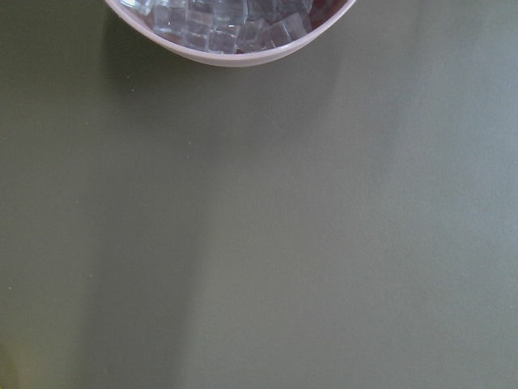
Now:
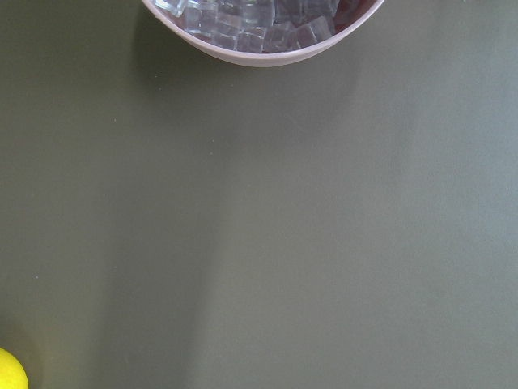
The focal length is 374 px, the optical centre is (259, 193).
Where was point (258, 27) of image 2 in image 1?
[231, 25]
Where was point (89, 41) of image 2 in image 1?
[57, 41]
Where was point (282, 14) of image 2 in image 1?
[256, 10]
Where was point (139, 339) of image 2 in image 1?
[116, 349]
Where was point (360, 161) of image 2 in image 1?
[341, 162]
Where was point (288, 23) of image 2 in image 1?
[261, 21]
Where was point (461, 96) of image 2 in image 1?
[443, 93]
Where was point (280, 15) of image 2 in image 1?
[253, 12]
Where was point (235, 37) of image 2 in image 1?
[206, 36]
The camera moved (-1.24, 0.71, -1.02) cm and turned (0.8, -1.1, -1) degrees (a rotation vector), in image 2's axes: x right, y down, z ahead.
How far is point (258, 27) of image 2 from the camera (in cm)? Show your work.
In image 1: (231, 25)
Lens distortion: small
With the camera's turn undone = (231, 25) rotated by (-0.8, 1.1, 1) degrees = (241, 31)
Shift in x = 241 - 258 = -17 px
Pixels from centre = 241 - 259 = -18 px
Depth = (focal length · move right - pixels from centre · move ahead) / shift = (374 · (-1.24) - (-18) · (-1.02)) / (-17) = (-463.76 - 18.36) / (-17) = -482.12 / (-17) = 28.4 cm
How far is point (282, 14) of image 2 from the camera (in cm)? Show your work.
In image 1: (256, 10)
Lens distortion: small
With the camera's turn undone = (256, 10) rotated by (-0.8, 1.1, 1) degrees = (266, 16)
Shift in x = 266 - 282 = -16 px
Pixels from centre = 266 - 259 = 7 px
Depth = (focal length · move right - pixels from centre · move ahead) / shift = (374 · (-1.24) - 7 · (-1.02)) / (-16) = (-463.76 - (-7.14)) / (-16) = -456.62 / (-16) = 28.5 cm
